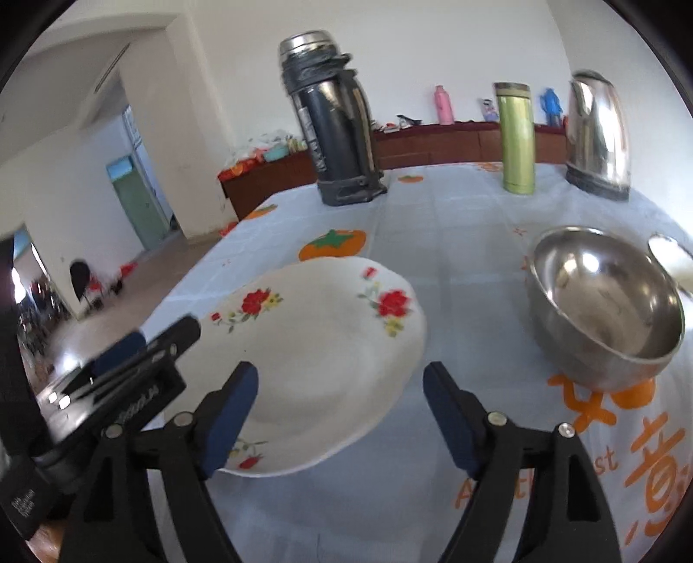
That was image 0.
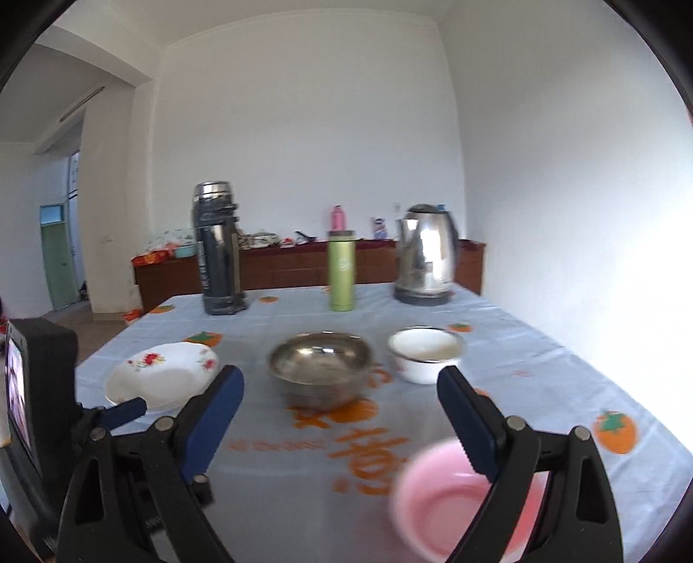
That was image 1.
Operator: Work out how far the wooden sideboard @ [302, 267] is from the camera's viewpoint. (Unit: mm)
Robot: 2334 millimeters
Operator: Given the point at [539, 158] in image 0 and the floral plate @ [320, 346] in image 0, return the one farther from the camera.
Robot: the point at [539, 158] in image 0
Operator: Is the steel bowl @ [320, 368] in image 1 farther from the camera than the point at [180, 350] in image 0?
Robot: yes
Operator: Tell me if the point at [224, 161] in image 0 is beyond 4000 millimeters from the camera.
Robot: no
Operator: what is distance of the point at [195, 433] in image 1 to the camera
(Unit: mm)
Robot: 66 millimeters
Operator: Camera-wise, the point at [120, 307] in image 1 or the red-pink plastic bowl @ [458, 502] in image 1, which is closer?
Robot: the red-pink plastic bowl @ [458, 502] in image 1
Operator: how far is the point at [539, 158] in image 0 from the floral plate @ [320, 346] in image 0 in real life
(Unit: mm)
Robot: 2293 millimeters
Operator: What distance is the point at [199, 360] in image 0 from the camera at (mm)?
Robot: 184 millimeters
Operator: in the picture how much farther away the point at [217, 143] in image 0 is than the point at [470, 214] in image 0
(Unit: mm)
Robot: 2135 millimeters
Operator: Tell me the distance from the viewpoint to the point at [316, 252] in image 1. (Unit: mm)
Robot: 2304 millimeters
